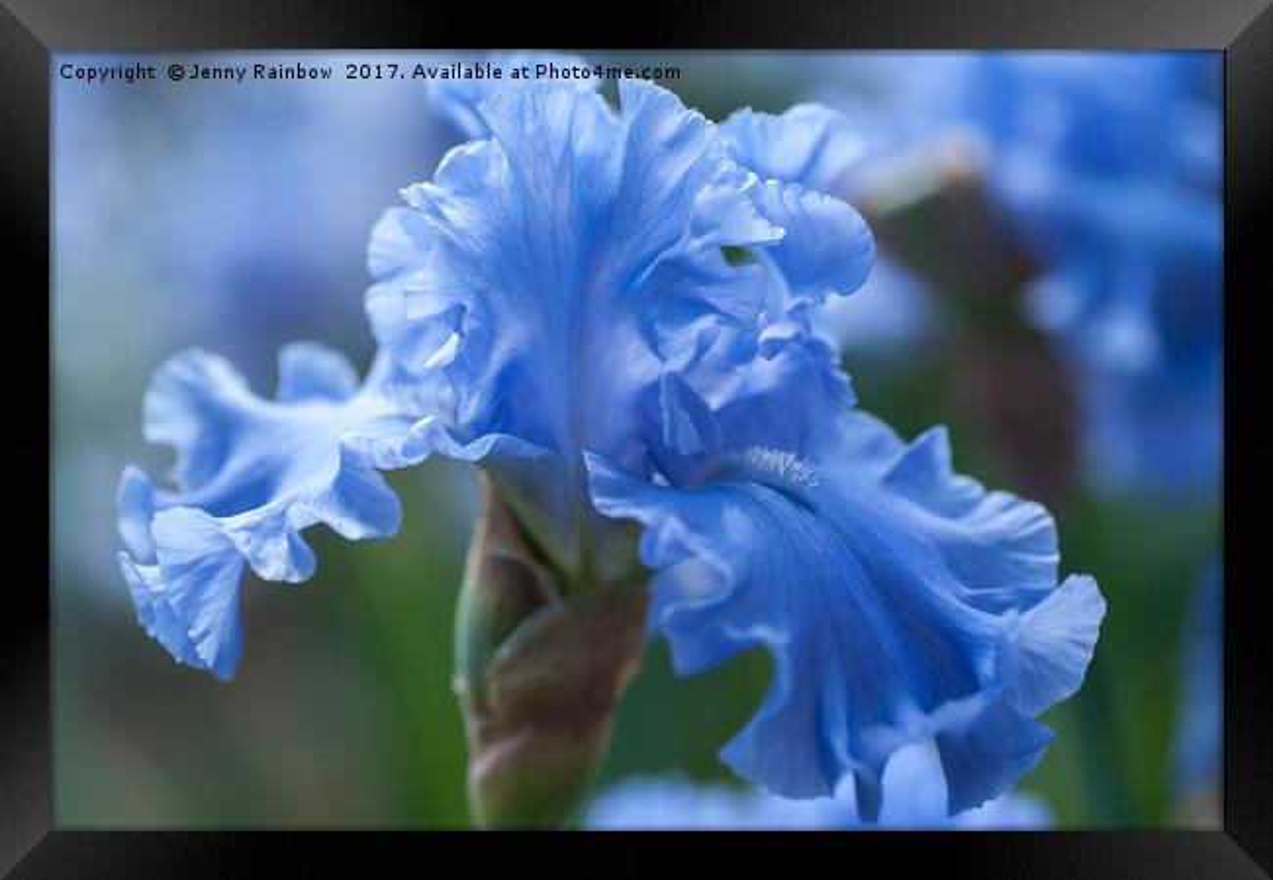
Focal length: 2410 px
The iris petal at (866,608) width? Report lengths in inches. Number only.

2.6

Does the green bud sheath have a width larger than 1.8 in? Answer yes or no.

no

